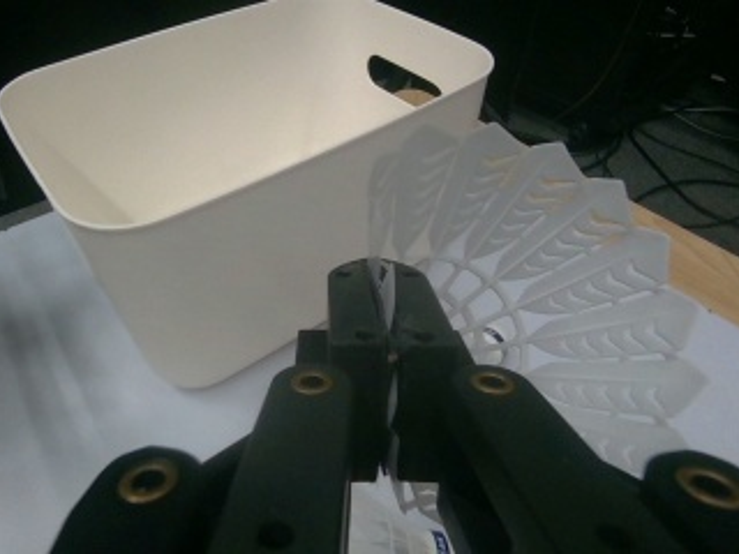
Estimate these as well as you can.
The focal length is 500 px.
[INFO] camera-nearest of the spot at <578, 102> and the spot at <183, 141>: The spot at <183, 141>
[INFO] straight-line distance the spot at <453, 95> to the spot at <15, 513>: 32.6 cm
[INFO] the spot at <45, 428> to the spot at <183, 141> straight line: 22.3 cm
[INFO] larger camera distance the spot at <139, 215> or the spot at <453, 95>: The spot at <139, 215>
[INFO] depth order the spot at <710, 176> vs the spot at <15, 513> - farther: The spot at <710, 176>
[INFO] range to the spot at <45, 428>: 28.5 cm
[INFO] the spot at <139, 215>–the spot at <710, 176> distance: 167.8 cm
